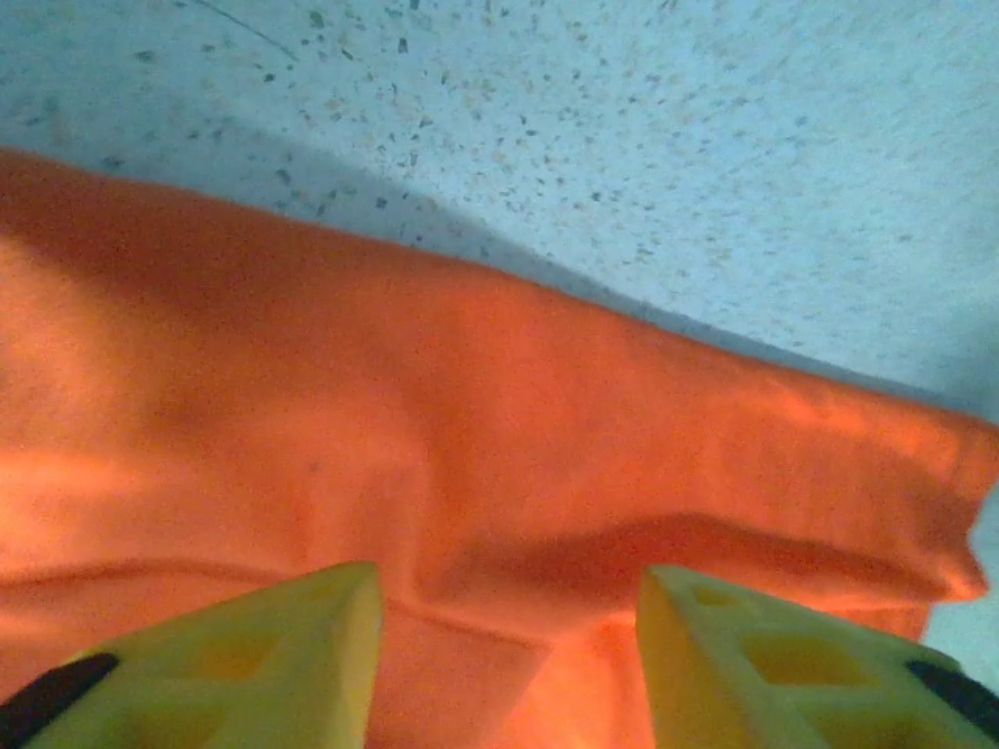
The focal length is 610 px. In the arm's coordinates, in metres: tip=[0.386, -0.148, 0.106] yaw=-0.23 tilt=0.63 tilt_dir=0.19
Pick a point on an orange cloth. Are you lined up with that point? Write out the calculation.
Orange cloth: at (252, 398)
Going straight down, the gripper lands at: (355, 461)
Gap right in the picture ~ -0.022 m
Gap up in the picture ~ 0.019 m
Picture right, in the arm's axes = (cos(yaw), sin(yaw)) = (cos(-0.23), sin(-0.23)) = (0.974, -0.228)
Picture up, in the arm's axes = (-sin(yaw), cos(yaw)) = (0.228, 0.974)
Move = gap right * picture right + gap up * picture up = -0.022 * (0.974, -0.228) + 0.019 * (0.228, 0.974) = (-0.017, 0.024) m
New position = tip + move = (0.386, -0.148) + (-0.017, 0.024) = (0.369, -0.124) m
Distance to move = sqrt((-0.017)**2 + 0.024**2) = 0.029 m
Lined up (within 0.02 m)? 0.029 >= 0.02, so no
